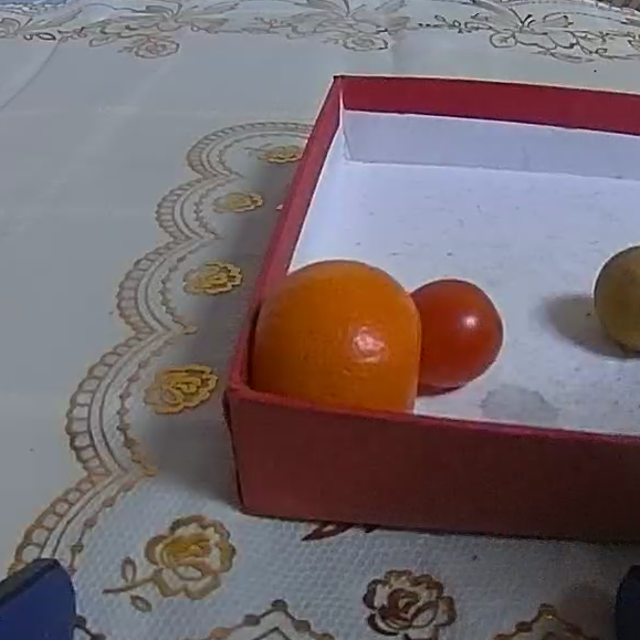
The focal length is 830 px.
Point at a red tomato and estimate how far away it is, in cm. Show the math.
Pixel: (458, 321)
Opposite edges: (454, 279), (463, 384)
Size in pixels = √((463 − 454)² + (384 − 279)²) = 105 px
Real size ≈ 2.5 cm
Depth = focal length × real size / size in pixels = 830 × 2.5 / 105 = 19.8 cm
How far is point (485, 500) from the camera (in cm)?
15.6
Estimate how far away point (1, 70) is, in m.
0.422
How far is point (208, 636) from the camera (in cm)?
14.5
